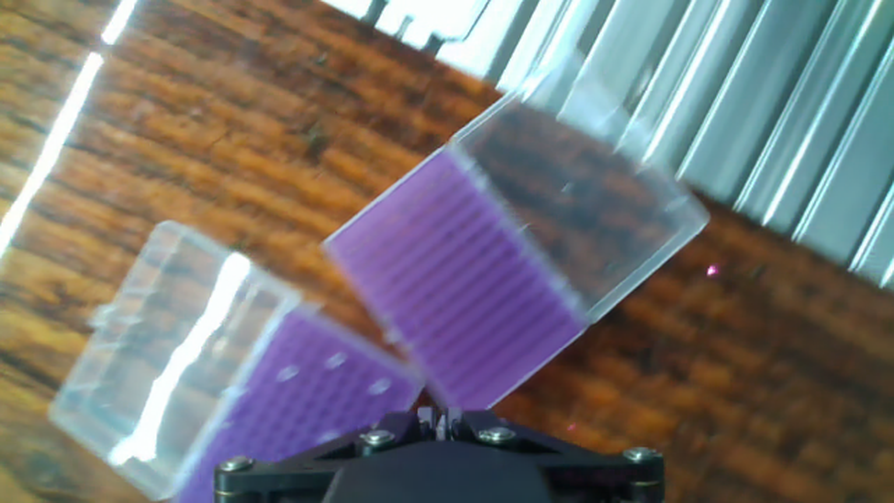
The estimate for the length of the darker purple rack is 17.4 centimetres.
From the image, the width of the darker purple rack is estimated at 12.0 centimetres.
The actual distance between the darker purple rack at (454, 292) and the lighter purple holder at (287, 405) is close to 10.5 centimetres.
